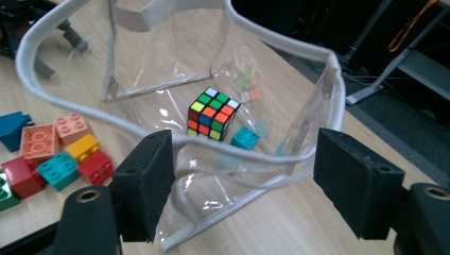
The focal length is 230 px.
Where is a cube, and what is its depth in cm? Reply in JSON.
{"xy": [211, 113], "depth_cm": 31.6}
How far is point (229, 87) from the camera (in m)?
0.452
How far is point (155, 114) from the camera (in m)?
0.368
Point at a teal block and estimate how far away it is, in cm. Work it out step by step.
Position in the image: (58, 171)
Edge pixels: (51, 158), (69, 184)
Size in the image = √((69 − 51)² + (184 − 158)²) = 32 px
True size ≈ 3.6 cm
Distance from the camera = focal length × true size ÷ size in the image = 230 × 3.6 ÷ 32 = 25.9 cm
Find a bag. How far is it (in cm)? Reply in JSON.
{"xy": [162, 49], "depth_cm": 48.3}
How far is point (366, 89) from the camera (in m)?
1.815
